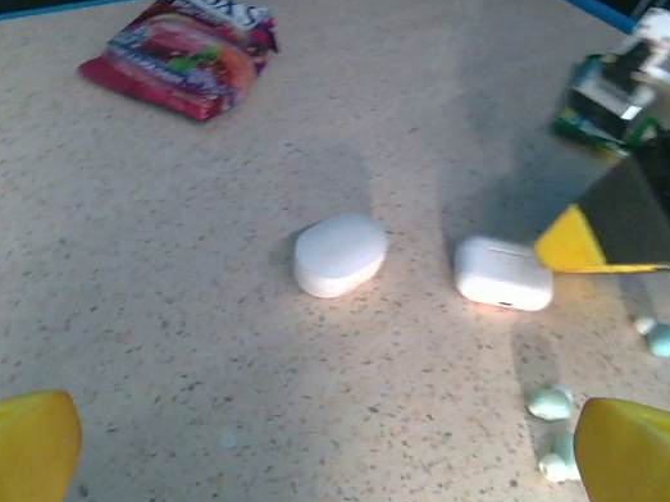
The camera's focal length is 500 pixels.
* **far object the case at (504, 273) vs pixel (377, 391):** the case at (504, 273)
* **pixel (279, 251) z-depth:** 30.9 cm
